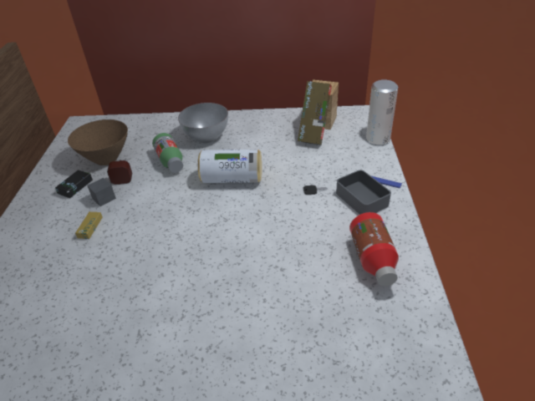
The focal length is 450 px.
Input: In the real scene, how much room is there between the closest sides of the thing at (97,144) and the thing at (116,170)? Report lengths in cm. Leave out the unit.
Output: 2
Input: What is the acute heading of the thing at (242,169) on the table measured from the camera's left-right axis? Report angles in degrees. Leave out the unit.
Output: 3
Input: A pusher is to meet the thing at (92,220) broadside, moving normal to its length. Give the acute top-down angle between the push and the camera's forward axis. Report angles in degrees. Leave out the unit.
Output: 82
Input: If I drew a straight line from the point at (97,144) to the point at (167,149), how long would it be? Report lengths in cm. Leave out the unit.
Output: 19
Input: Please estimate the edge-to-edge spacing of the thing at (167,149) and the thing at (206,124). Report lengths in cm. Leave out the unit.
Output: 3
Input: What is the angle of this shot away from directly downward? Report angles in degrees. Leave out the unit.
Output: 49
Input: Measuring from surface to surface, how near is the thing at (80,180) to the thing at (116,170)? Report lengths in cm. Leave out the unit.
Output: 4
